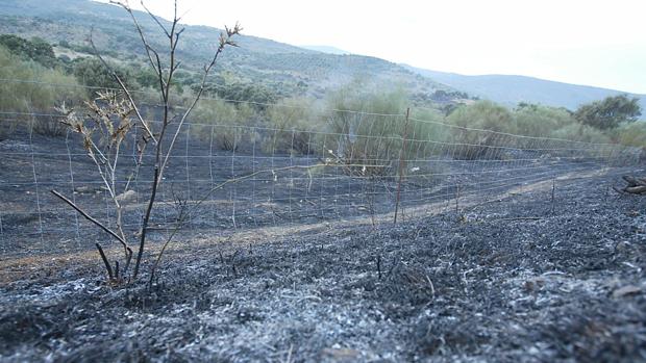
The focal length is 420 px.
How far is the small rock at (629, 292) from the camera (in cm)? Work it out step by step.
Opposite edges: (612, 294), (641, 288)
Real size ≈ 15.1 cm
Size in the image = √((641 - 612)² + (294 - 288)²) = 30 px
Depth = focal length · real size / size in the image = 420 · 15.1 / 30 = 211.4 cm
